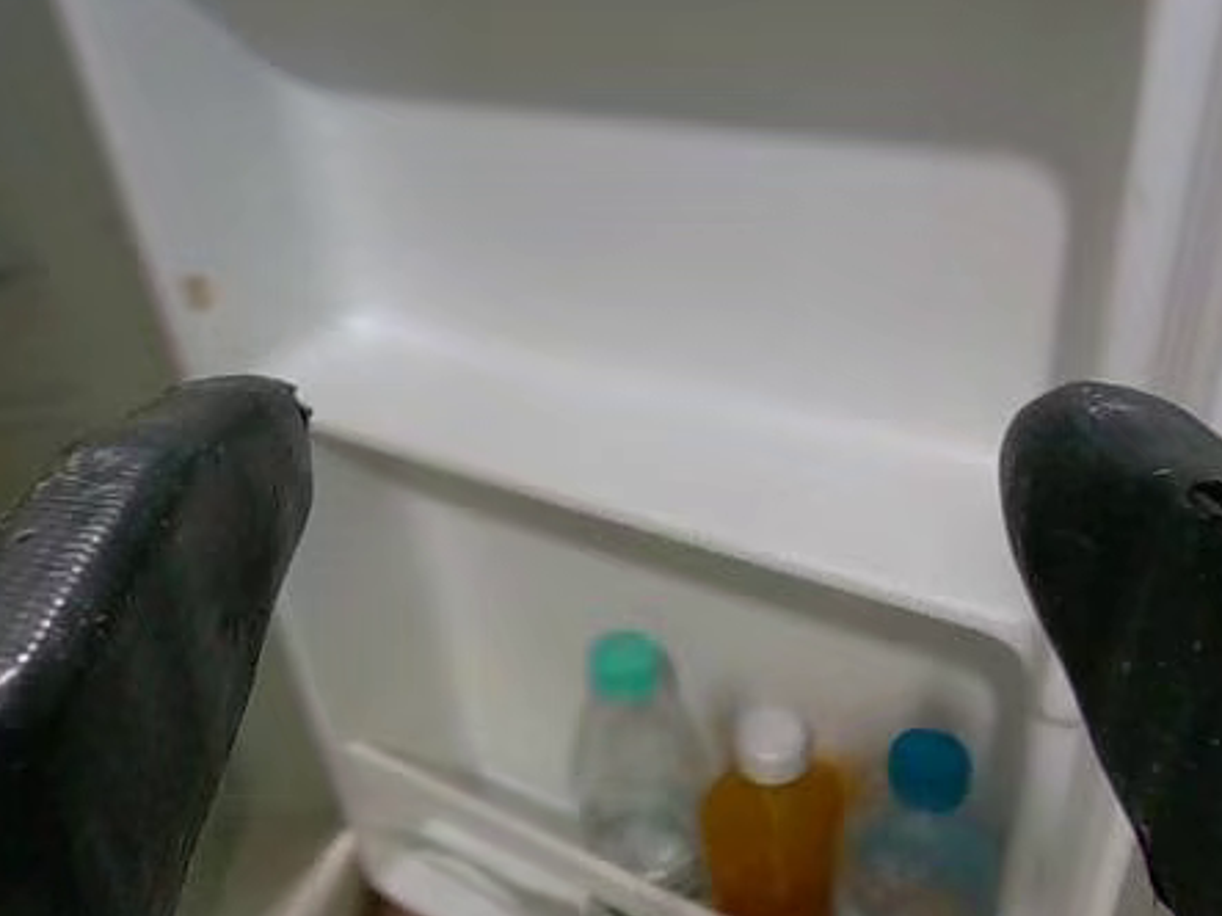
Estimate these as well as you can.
### Tell me if the blue cap at (925, 762) would slide into a 0.04 m opening without touching the sides.
a) Yes
b) No
a)

### Please estimate how far the blue cap at (925, 762) lies from the green cap at (624, 663).
a) 0.482 m
b) 0.840 m
c) 0.277 m
d) 0.159 m
d)

### Is the blue cap at (925, 762) farther from the camera than the green cap at (624, 663), or is it the other way around?
a) the blue cap
b) the green cap
b)

